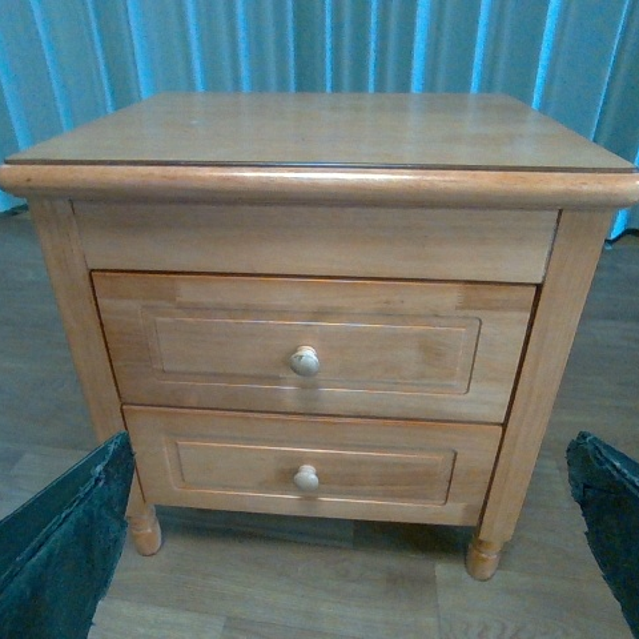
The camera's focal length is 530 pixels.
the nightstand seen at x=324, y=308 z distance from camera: 0.447 m
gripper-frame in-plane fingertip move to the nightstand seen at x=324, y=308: right: 0.013 m, down: 0.141 m
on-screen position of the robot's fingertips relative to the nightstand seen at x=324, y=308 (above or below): below
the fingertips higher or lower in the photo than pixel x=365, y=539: higher
